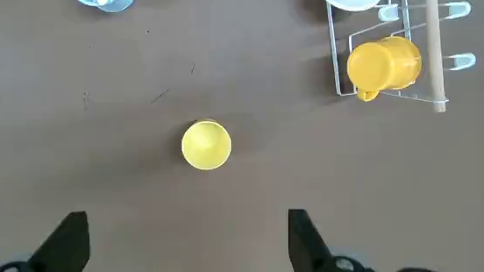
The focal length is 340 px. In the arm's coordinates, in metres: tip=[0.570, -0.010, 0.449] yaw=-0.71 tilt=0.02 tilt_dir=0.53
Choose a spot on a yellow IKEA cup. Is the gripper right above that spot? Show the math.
Yellow IKEA cup: pixel (387, 64)
Where the gripper would land: (204, 99)
Gap right in the picture ≈ 0.234 m
Gap up in the picture ≈ 0.062 m
Picture right, in the arm's axes = (cos(yaw), sin(yaw)) = (cos(-0.71), sin(-0.71)) = (0.758, -0.652)
Picture up, in the arm's axes = (-sin(yaw), cos(yaw)) = (0.652, 0.758)
Move = gap right × picture right + gap up × picture up = 0.234 × (0.758, -0.652) + 0.062 × (0.652, 0.758) = (0.218, -0.106) m
Target = tip + move = (0.570, -0.010) + (0.218, -0.106) = (0.788, -0.116) m
Distance to move = √(0.218² + (-0.106)²) = 0.242 m
Lined up (within 0.02 m)? 0.242 ≥ 0.02, so no
